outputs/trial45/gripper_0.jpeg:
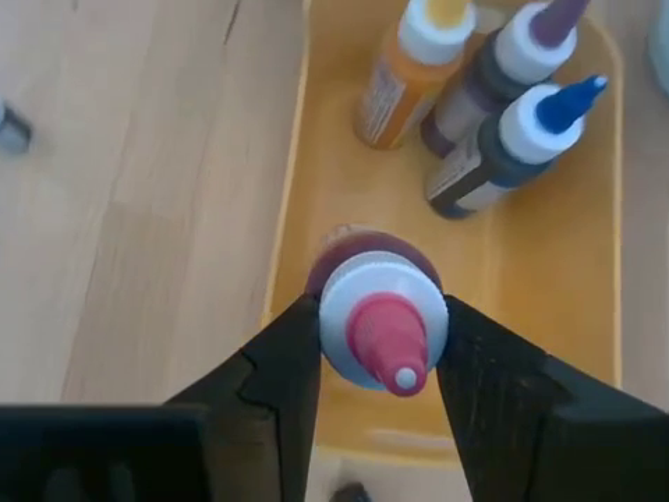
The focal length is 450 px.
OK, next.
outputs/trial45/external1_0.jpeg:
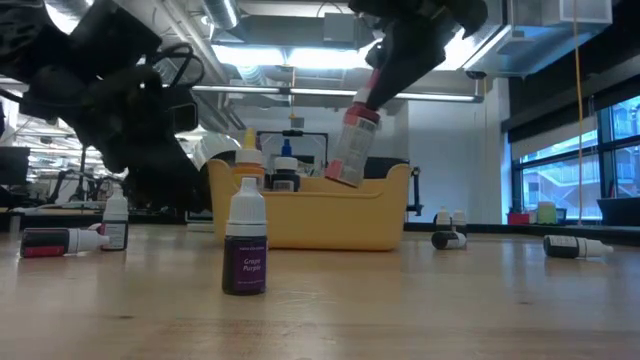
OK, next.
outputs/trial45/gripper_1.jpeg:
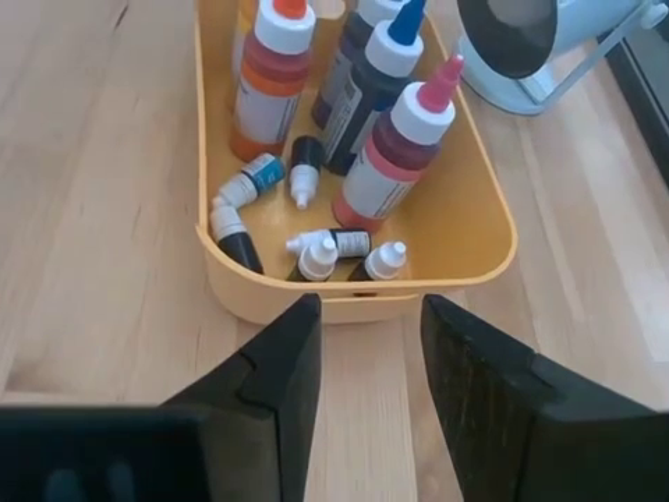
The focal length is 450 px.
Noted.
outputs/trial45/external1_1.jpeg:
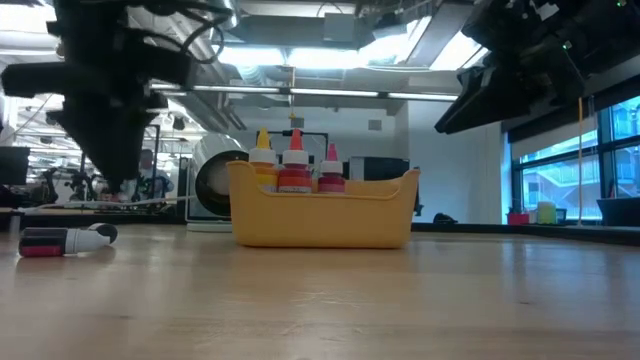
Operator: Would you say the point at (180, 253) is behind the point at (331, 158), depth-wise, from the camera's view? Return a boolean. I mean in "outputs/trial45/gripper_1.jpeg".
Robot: False
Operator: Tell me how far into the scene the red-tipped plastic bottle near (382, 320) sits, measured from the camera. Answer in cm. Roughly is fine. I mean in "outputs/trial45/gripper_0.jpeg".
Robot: Around 9 cm.
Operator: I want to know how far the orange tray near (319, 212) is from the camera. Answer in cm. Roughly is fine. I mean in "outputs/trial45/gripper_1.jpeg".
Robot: About 28 cm.
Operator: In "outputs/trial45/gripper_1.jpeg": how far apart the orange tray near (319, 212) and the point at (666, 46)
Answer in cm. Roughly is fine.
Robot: Just about 378 cm.
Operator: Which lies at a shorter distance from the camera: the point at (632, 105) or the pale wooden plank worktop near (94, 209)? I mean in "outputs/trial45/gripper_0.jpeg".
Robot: Pretty sure it's the pale wooden plank worktop near (94, 209).
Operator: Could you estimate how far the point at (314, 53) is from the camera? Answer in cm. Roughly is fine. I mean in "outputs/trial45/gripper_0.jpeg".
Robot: Estimated at 22 cm.
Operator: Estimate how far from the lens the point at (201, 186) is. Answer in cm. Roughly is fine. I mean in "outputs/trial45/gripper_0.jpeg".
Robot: Depth: 25 cm.
